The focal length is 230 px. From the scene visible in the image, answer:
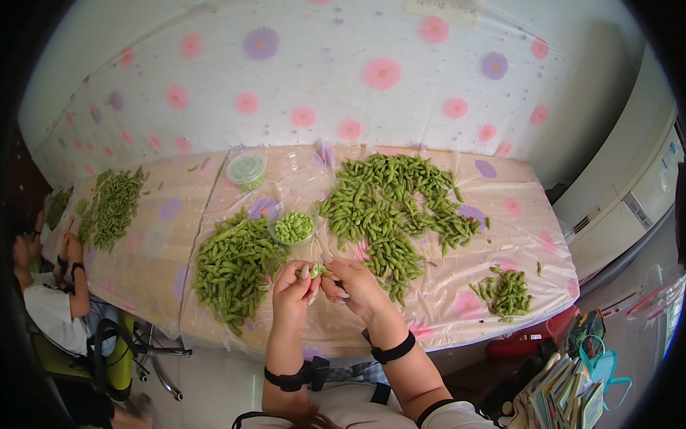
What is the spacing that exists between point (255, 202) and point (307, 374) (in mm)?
440

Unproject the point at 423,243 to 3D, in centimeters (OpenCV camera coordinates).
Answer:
(19.6, 7.0, 52.3)

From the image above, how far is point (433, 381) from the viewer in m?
0.28

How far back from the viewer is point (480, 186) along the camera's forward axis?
63.2cm

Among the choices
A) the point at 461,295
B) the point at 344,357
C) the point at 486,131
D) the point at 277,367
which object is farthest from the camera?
the point at 486,131

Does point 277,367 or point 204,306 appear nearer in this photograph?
point 277,367

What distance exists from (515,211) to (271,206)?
754 mm

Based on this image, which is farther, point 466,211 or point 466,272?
point 466,211

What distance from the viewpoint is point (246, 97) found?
549mm

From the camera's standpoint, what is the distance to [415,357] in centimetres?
29.9

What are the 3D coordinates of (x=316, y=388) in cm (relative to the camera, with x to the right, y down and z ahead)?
(-4.9, 30.4, 31.0)

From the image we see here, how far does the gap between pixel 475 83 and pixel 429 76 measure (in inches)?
5.82

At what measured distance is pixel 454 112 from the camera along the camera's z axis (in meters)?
0.59

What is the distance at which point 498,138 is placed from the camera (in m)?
0.66

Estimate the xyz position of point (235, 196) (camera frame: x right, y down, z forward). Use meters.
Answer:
(-0.304, -0.051, 0.587)

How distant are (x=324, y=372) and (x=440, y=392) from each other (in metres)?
0.20

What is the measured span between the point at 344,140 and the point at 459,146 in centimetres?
40.6

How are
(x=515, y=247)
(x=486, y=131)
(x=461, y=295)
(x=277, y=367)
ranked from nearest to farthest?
1. (x=277, y=367)
2. (x=461, y=295)
3. (x=515, y=247)
4. (x=486, y=131)

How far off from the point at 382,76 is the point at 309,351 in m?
0.67

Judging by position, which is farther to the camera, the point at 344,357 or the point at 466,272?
the point at 466,272

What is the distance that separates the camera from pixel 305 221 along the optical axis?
20.25 inches

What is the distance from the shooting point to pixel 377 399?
12.65 inches

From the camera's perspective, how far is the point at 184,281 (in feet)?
1.50
